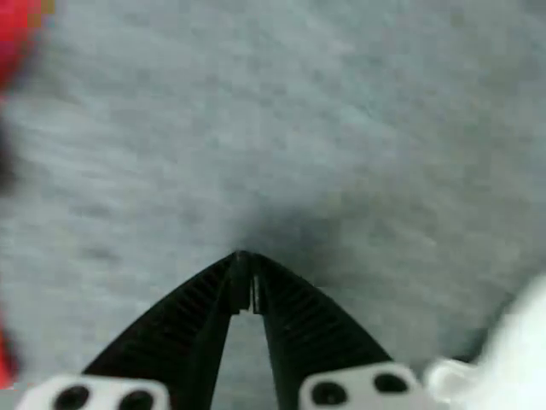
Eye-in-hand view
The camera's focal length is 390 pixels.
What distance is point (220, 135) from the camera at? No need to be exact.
0.11 metres
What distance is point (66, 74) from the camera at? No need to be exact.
0.10 metres
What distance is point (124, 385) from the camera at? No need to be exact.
0.07 metres
